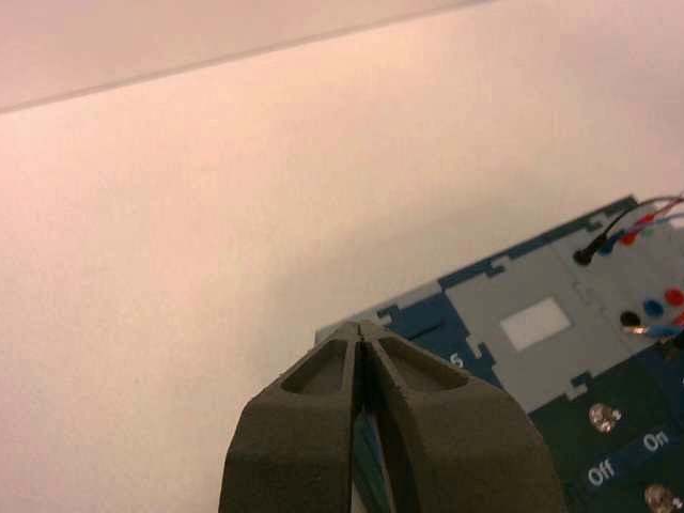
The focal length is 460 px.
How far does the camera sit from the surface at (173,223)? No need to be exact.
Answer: Close to 44 cm.
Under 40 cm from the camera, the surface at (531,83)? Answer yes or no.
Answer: No.
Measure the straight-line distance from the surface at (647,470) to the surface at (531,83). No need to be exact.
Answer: The distance is about 44 cm.
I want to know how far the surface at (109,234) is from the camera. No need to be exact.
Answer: It's about 43 cm away.
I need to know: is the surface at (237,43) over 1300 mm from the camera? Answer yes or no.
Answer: No.
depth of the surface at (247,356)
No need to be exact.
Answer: Estimated at 39 cm.
